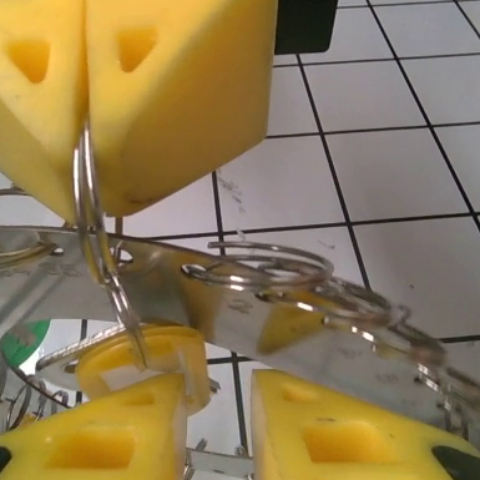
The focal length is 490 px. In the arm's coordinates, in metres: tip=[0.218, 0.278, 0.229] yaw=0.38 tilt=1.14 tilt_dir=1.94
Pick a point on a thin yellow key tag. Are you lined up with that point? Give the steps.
Thin yellow key tag: pixel (107, 368)
Where the gripper would land, going straight down: below the image
Gap right in the image ≈ -0.022 m
Gap up in the image ≈ 0.005 m
Image right, in the arm's axes = (cos(yaw), sin(yaw)) = (cos(0.38), sin(0.38)) = (0.929, 0.371)
Image up, in the arm's axes = (-sin(yaw), cos(yaw)) = (-0.371, 0.929)
Move = gap right · image right + gap up · image up = -0.022 · (0.929, 0.371) + 0.005 · (-0.371, 0.929) = (-0.022, -0.004) m
New position = tip + move = (0.218, 0.278) + (-0.022, -0.004) = (0.196, 0.274) m
Distance to move = √((-0.022)² + (-0.004)²) = 0.022 m
Lined up (within 0.02 m)? 0.022 ≥ 0.02, so no
